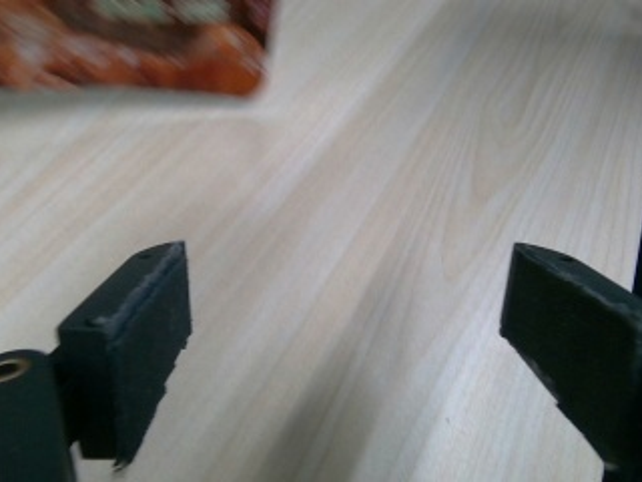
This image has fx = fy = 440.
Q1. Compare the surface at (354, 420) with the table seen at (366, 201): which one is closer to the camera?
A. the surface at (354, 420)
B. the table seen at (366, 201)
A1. A. the surface at (354, 420)

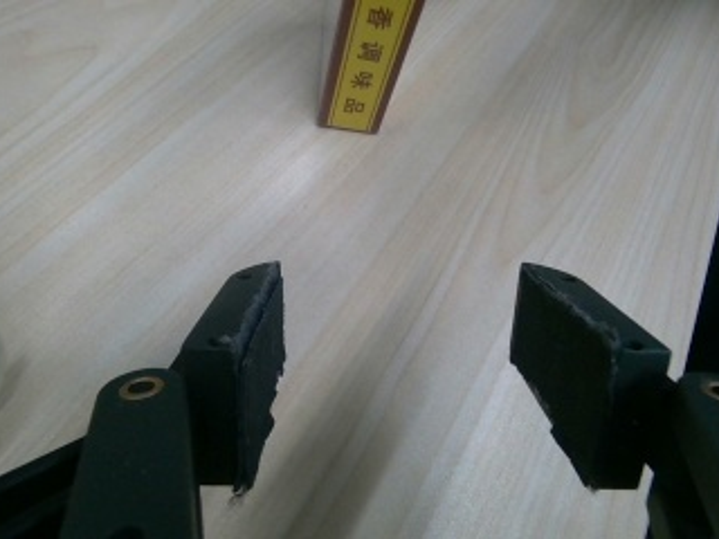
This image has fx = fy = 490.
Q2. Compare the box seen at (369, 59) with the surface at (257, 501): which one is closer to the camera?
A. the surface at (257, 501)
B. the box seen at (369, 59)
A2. A. the surface at (257, 501)

